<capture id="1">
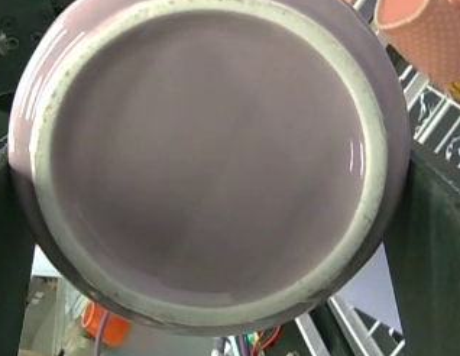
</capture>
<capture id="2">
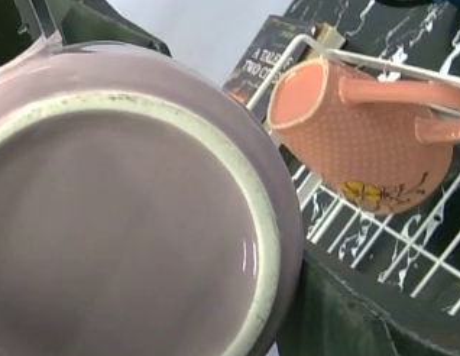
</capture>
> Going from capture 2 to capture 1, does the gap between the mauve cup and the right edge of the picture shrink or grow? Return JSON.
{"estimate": "shrink"}
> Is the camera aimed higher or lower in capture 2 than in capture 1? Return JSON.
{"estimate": "higher"}
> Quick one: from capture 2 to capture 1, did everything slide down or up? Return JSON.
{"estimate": "up"}
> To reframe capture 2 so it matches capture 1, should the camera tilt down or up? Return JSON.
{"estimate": "down"}
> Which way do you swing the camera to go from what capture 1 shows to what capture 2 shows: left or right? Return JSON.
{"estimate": "right"}
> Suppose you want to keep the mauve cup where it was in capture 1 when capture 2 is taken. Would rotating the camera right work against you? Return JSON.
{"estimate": "yes"}
